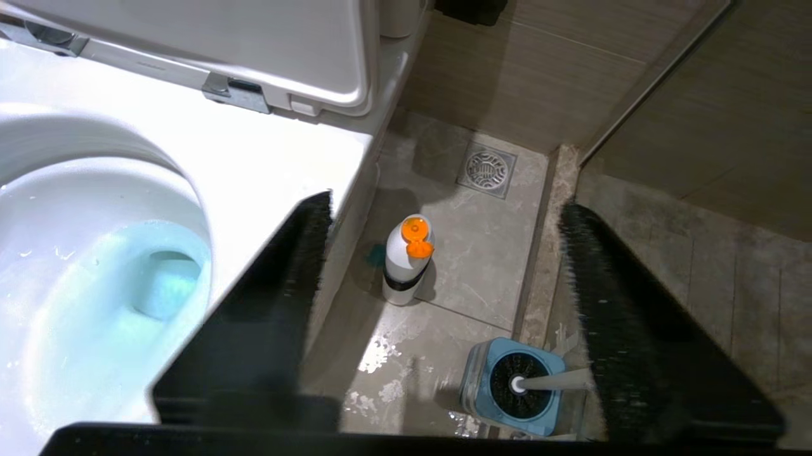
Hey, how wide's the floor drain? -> About 10.0 cm, judging by the image.
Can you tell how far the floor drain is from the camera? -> 81.5 cm, roughly.
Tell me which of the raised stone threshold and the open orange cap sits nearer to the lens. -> Should be the open orange cap.
